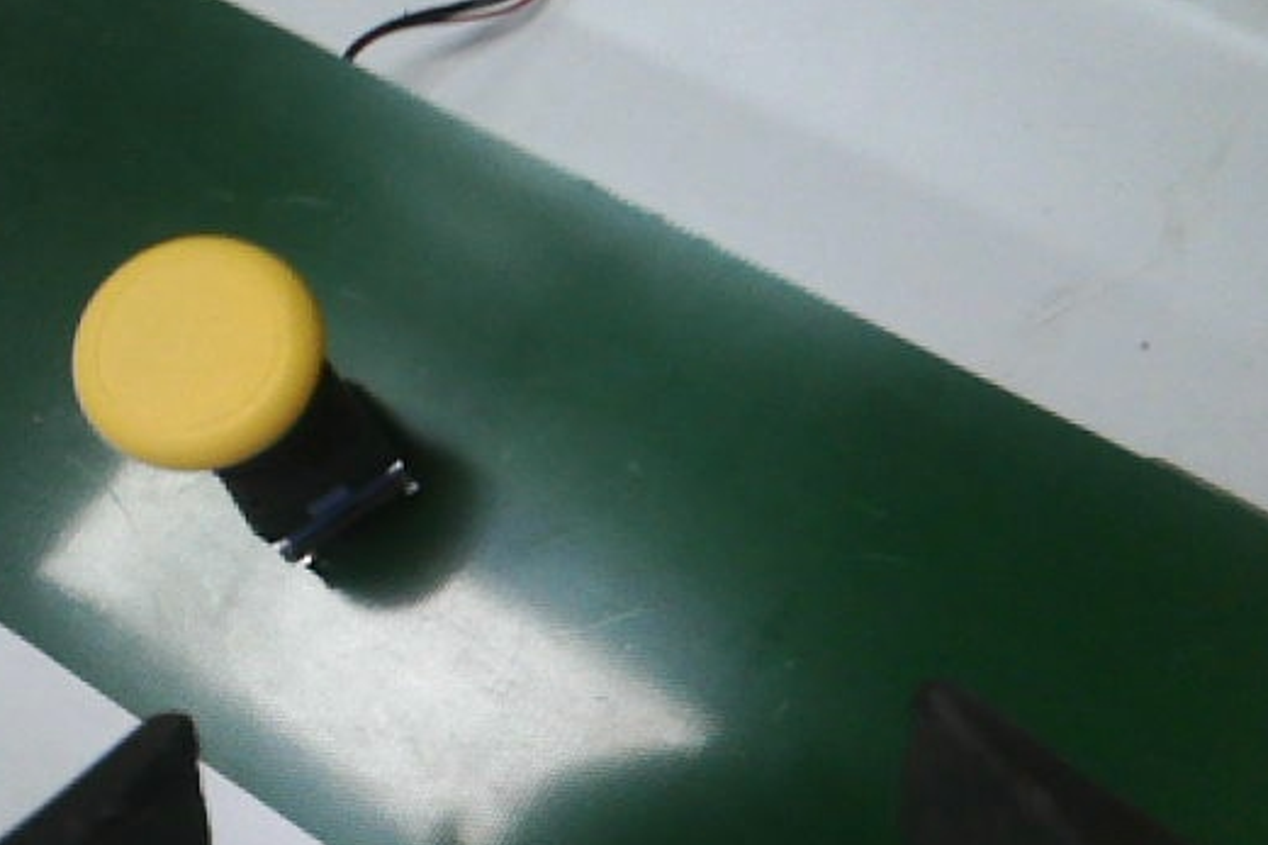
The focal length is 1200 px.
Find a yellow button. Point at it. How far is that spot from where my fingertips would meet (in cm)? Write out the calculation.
Where the fingertips would meet: at (572, 795), depth: about 11.7 cm
Yellow button: at (200, 337), depth: about 17.4 cm
Forward = object depth - fingertip depth = 17.4 - 11.7 = 5.7 cm
Right of the fingertips: about -5.2 cm
Down from the fingertips: about -5.1 cm
Total distance = sqrt(forward^2 + right^2 + down^2) = sqrt(5.7^2 + (-5.2)^2 + (-5.1)^2) = 9.2 cm
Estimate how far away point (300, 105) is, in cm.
27.2
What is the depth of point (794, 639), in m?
0.233
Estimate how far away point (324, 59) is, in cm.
27.4
